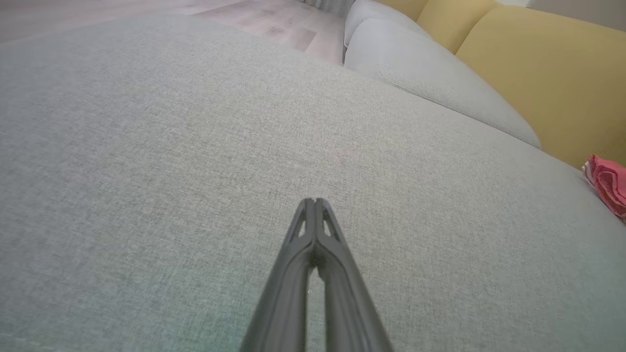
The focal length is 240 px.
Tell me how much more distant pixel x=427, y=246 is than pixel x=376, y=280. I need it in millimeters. 27 mm behind.
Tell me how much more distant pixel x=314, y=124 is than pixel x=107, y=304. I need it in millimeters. 123 mm behind.
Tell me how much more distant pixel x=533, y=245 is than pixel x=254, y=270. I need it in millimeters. 78 mm behind.
